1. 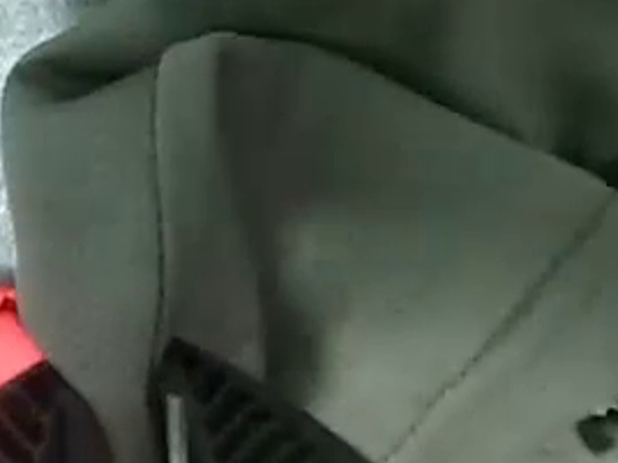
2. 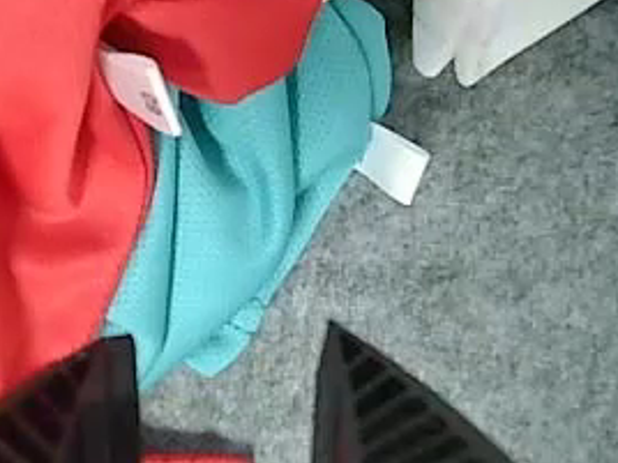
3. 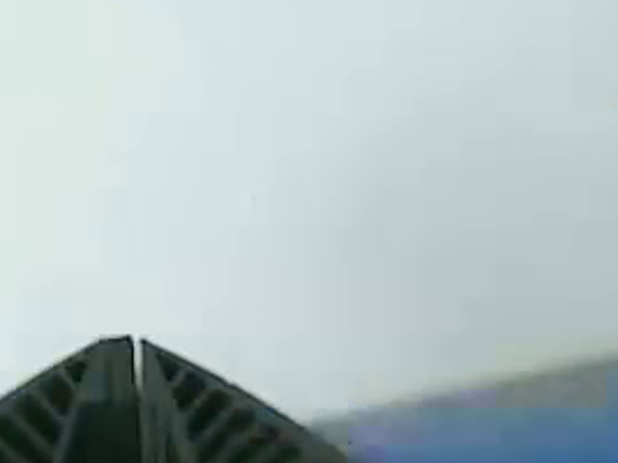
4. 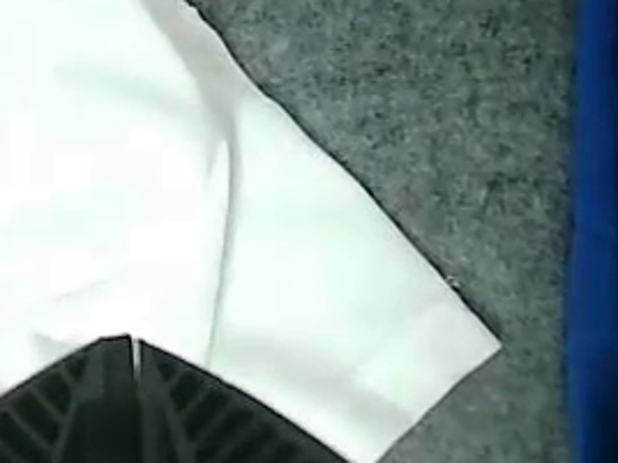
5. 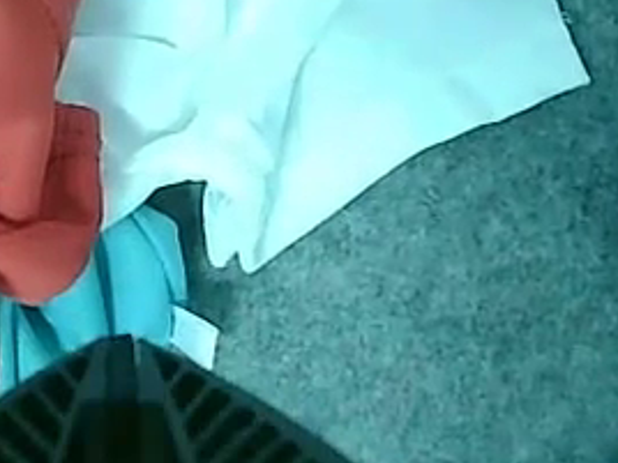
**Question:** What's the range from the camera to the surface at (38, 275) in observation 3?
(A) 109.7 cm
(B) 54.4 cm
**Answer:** B

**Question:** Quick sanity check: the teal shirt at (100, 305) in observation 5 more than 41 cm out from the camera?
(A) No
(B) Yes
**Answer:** A

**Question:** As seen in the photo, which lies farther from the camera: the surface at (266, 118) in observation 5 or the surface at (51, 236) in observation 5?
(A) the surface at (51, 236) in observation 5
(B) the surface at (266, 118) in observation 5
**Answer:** B

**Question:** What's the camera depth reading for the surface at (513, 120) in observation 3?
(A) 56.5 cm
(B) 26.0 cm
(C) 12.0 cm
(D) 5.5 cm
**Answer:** A

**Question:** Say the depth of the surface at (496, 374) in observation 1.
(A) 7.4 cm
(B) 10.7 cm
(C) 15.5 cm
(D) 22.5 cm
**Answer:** C

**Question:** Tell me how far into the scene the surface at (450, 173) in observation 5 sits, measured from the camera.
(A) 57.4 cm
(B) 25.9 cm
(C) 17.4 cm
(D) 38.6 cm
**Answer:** B

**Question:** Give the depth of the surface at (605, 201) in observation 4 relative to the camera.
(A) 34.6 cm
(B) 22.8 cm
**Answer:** B

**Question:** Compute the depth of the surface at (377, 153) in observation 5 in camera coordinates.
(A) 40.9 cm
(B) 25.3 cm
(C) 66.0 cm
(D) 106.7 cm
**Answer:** B

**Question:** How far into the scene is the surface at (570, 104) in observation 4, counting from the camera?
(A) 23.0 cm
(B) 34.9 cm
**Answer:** A

